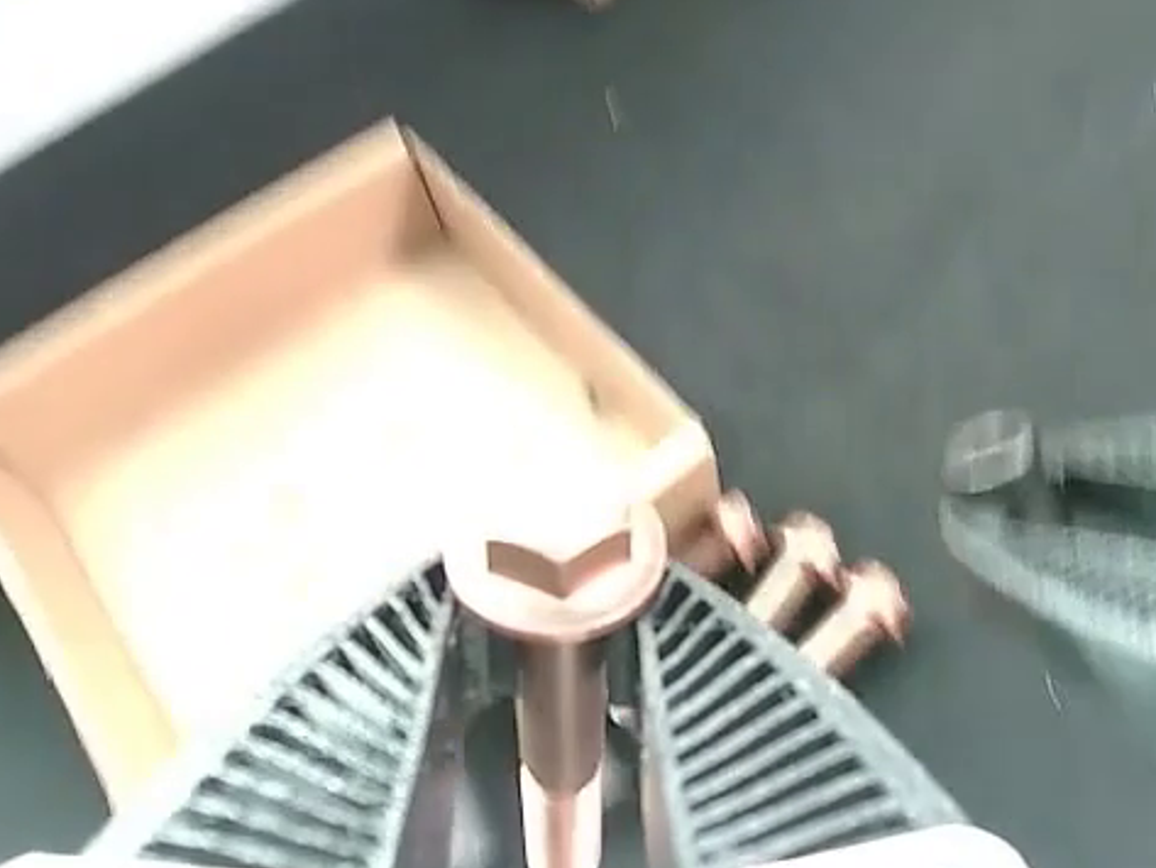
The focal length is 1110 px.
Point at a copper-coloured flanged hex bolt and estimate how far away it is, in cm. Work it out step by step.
Pixel: (868, 617)
Opposite edges: (833, 606), (897, 642)
Apparent span = √((897 − 833)² + (642 − 606)²) = 73 px
True span ≈ 1.8 cm
Depth = focal length × true span / apparent span = 1110 × 1.8 / 73 = 27.4 cm
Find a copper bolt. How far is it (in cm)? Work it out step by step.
Pixel: (727, 544)
Opposite edges: (704, 521), (758, 566)
Apparent span = √((758 − 704)² + (566 − 521)²) = 70 px
True span ≈ 1.9 cm
Depth = focal length × true span / apparent span = 1110 × 1.9 / 70 = 30.1 cm
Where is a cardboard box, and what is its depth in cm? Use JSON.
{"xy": [223, 448], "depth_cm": 33.5}
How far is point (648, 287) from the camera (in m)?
0.357
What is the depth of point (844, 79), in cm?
40.0
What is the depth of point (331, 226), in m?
0.349
